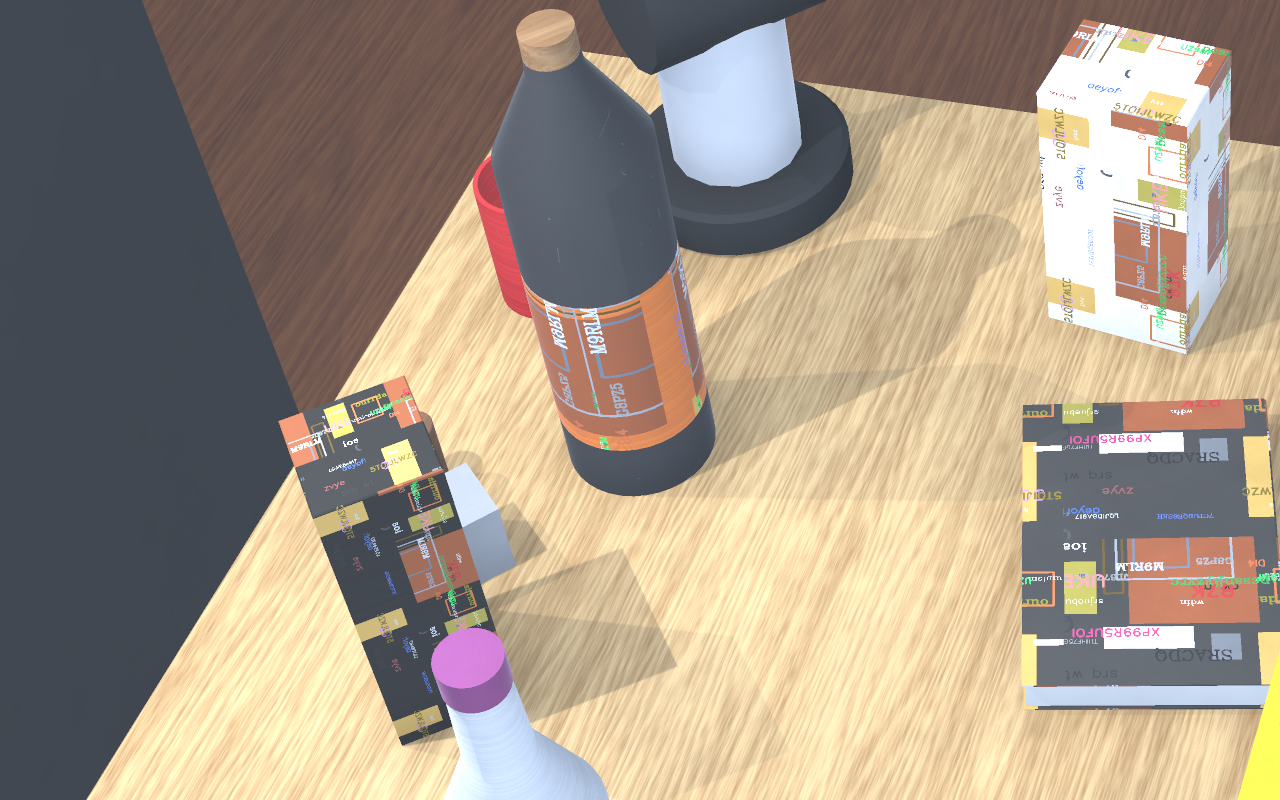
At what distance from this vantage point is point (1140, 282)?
4.648 feet

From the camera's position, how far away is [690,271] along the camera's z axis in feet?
5.10

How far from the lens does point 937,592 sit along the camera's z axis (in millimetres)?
1352

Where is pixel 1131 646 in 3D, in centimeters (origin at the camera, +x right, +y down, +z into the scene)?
(25.5, 12.8, 128.1)

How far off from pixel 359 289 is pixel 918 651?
4.176 ft

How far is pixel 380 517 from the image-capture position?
47.81 inches

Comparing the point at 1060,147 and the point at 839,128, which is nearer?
the point at 1060,147

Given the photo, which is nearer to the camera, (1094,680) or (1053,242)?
(1094,680)

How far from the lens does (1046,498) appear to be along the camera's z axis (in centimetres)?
135.7

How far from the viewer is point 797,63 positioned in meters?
2.63

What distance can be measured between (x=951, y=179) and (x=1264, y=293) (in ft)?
0.72

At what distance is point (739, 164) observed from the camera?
1537 mm

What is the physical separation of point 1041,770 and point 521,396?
414 mm

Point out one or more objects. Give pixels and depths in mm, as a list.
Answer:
- bottle (601, 267): 1301 mm

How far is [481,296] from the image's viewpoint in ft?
5.15

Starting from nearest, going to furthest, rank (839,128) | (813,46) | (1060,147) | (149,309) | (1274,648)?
1. (1274,648)
2. (1060,147)
3. (839,128)
4. (149,309)
5. (813,46)

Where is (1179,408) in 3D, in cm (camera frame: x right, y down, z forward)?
(30.3, 0.5, 138.6)

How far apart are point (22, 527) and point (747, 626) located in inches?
28.66
